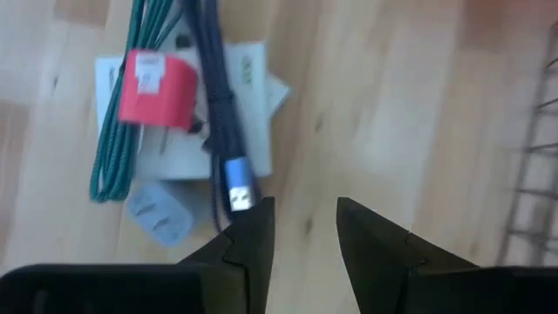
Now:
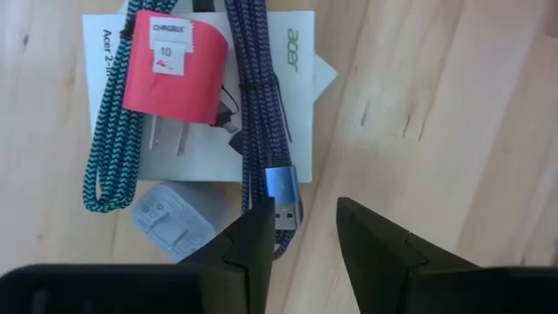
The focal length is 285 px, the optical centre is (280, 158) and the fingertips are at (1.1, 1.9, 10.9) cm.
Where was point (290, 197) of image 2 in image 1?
[246, 184]
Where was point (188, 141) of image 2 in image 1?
[168, 145]
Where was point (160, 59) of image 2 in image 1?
[142, 83]
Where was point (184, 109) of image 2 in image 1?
[161, 118]
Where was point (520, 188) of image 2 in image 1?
[461, 179]
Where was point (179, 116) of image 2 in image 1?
[157, 123]
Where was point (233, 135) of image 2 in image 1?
[204, 140]
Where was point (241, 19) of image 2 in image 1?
[205, 51]
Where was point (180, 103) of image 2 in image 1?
[158, 114]
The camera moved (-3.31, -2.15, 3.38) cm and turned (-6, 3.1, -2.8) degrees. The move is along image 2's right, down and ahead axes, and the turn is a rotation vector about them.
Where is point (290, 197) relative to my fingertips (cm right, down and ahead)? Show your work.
Same point in image 1: (246, 184)
Lens distortion: small
Corrected for the turn = (246, 184) rotated by (6, -3.1, 2.8) degrees = (230, 152)
Parallax in x = 230 − 290 = -60 px
Pixels from centre = 230 − 280 = -50 px
Depth = (focal length × move right − pixels from centre × move ahead) ÷ parallax = (285 × (-3.31) − (-50) × 3.38) ÷ (-60) = (-943.35 − (-169)) ÷ (-60) = -774.35 ÷ (-60) = 12.9 cm
Right of the camera = (x − centre x) × depth ÷ focal length = (290 − 280) × 12.9 ÷ 285 = 0.5 cm
Down from the camera = (y − centre y) × depth ÷ focal length = (197 − 158) × 12.9 ÷ 285 = 1.8 cm
Offset = (right, down, depth) − fingertips = (0.5, 1.8, 12.9) − (1.1, 1.9, 10.9) = (-0.6, -0.1, 2.0) cm
Would the fingertips close on that exact spot? no
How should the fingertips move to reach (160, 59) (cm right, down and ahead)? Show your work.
Same point in image 1: (142, 83)
Lens distortion: small
Corrected for the turn = (142, 83) rotated by (6, -3.1, 2.8) degrees = (122, 40)
Parallax in x = 122 − 160 = -38 px
Pixels from centre = 122 − 280 = -158 px
Depth = (focal length × move right − pixels from centre × move ahead) ÷ parallax = (285 × (-3.31) − (-158) × 3.38) ÷ (-38) = (-943.35 − (-534.04)) ÷ (-38) = -409.31 ÷ (-38) = 10.8 cm
Right of the camera = (x − centre x) × depth ÷ focal length = (160 − 280) × 10.8 ÷ 285 = -4.5 cm
Down from the camera = (y − centre y) × depth ÷ focal length = (59 − 158) × 10.8 ÷ 285 = -3.8 cm
Offset = (right, down, depth) − fingertips = (-4.5, -3.8, 10.8) − (1.1, 1.9, 10.9) = (-5.6, -5.7, -0.1) cm
Would the fingertips close on that exact spot? no
